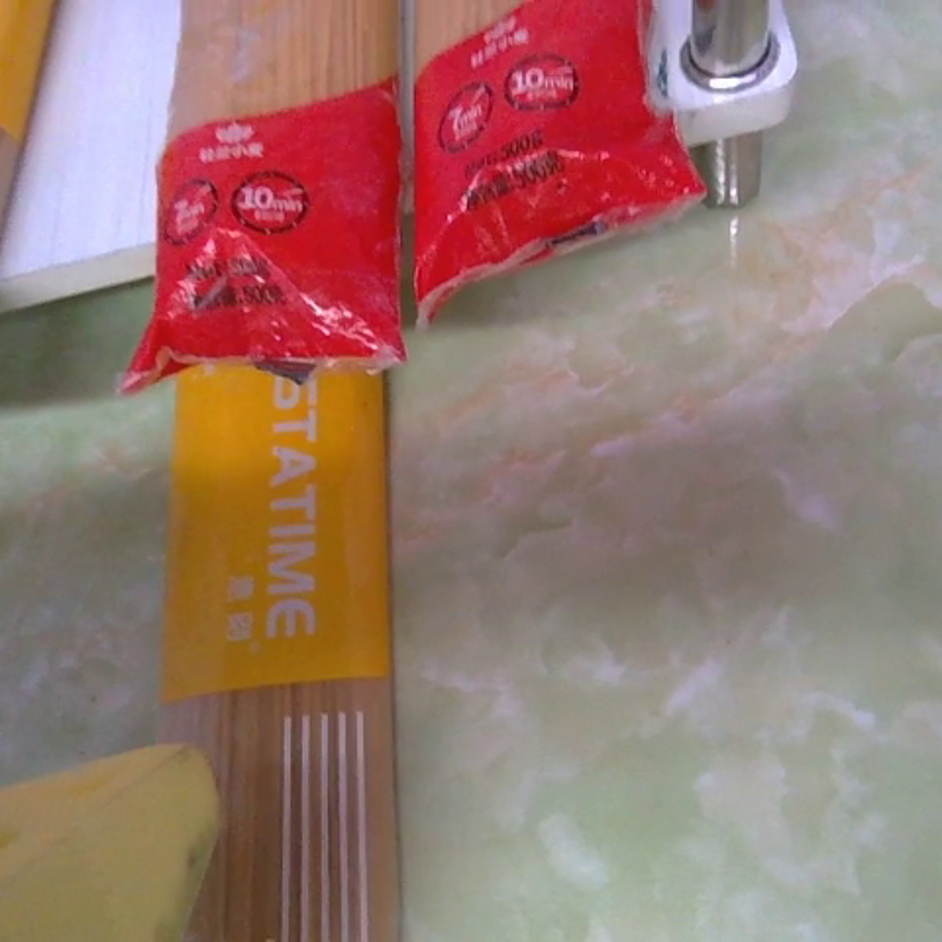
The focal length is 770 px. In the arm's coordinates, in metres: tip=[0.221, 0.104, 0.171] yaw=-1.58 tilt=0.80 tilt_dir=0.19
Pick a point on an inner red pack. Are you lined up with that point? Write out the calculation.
Inner red pack: pixel (279, 205)
Spot straight below the gripper: (694, 757)
Gap right in the image: about -0.100 m
Gap up in the image: about 0.150 m
Image right, in the arm's axes = (cos(yaw), sin(yaw)) = (cos(-1.58), sin(-1.58)) = (-0.009, -1.000)
Image up, in the arm's axes = (-sin(yaw), cos(yaw)) = (1.000, -0.009)
Move = gap right * image right + gap up * image up = -0.100 * (-0.009, -1.000) + 0.150 * (1.000, -0.009) = (0.151, 0.099) m
New position = tip + move = (0.221, 0.104) + (0.151, 0.099) = (0.372, 0.203) m
Length of the move = sqrt(0.151^2 + 0.099^2) = 0.181 m
Lined up (within 0.02 m)? 0.181 >= 0.02, so no
